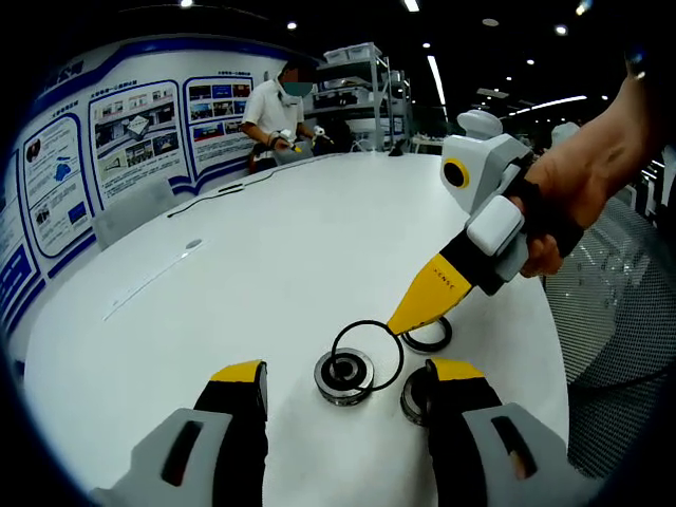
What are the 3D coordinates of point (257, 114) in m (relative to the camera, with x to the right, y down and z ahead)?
(-0.584, -0.980, 1.205)

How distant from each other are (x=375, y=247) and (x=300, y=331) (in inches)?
6.78

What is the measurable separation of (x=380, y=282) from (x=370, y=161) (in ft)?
3.314

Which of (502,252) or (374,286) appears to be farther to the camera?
(374,286)

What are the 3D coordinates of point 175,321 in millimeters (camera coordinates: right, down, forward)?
(-206, 77, 211)

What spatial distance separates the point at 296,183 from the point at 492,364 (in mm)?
773

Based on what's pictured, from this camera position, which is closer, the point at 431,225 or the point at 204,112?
the point at 431,225

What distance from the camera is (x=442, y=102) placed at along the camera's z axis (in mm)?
4438

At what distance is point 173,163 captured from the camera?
1516 millimetres

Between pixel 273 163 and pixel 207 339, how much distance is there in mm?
1483

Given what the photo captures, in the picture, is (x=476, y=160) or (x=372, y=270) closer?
(x=476, y=160)

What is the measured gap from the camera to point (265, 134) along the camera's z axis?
1.271 metres

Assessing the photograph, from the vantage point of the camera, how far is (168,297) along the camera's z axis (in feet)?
0.822

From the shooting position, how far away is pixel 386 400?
136 mm

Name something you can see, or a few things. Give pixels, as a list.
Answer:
- thin black rubber ring (367, 354)

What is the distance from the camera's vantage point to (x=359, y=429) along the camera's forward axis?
0.119 metres

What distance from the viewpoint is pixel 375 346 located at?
0.590 feet

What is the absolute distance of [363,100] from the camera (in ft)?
6.828
